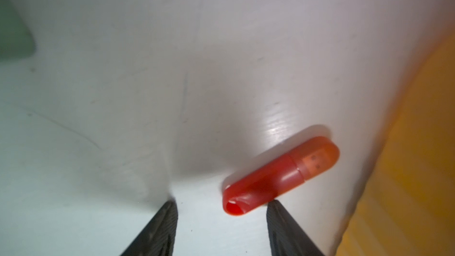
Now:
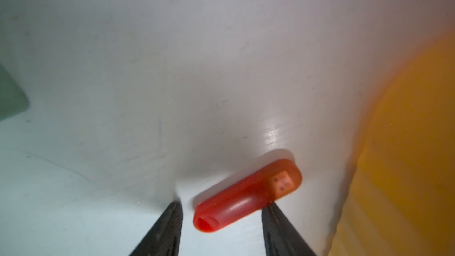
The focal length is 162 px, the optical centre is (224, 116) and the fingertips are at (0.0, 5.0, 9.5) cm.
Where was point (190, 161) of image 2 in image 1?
[214, 129]
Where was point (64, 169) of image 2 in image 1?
[70, 133]
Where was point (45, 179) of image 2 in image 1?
[48, 144]
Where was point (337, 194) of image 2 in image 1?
[359, 172]
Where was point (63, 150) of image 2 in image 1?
[71, 109]
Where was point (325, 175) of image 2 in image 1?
[351, 151]
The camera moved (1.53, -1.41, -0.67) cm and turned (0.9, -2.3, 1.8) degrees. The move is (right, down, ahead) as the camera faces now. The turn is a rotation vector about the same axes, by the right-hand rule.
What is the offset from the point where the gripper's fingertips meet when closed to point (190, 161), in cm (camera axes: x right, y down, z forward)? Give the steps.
Match in image 1: (214, 129)
Lens distortion: small
Corrected for the turn = (214, 129) rotated by (-0.9, 2.3, -1.8) degrees = (221, 132)
Parallax in x = 221 − 190 = 31 px
Pixels from centre = 221 − 224 = -3 px
Depth = (focal length × move right − pixels from centre × move ahead) / parallax = (162 × 1.53 − (-3) × (-0.67)) / 31 = (247.86 − 2.01) / 31 = 245.85 / 31 = 7.9 cm
Right of the camera = (x − centre x) × depth / focal length = (190 − 224) × 7.9 / 162 = -1.7 cm
Down from the camera = (y − centre y) × depth / focal length = (161 − 116) × 7.9 / 162 = 2.2 cm
Offset = (right, down, depth) − fingertips = (-1.7, 2.2, 7.9) − (0.0, 5.0, 9.5) = (-1.7, -2.8, -1.6) cm
Would the fingertips close on that exact spot? no
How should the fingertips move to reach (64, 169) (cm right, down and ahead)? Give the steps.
Match in image 1: (70, 133)
Lens distortion: small, but non-square pixels can throw off triangulation
Estimated depth ≈ 8.0 cm
Right of the camera = (x − centre x) × depth / focal length = (64 − 224) × 8.0 / 162 = -7.9 cm
Down from the camera = (y − centre y) × depth / focal length = (169 − 116) × 8.0 / 162 = 2.6 cm
Offset = (right, down, depth) − fingertips = (-7.9, 2.6, 8.0) − (0.0, 5.0, 9.5) = (-7.9, -2.4, -1.5) cm
Would the fingertips close on that exact spot? no
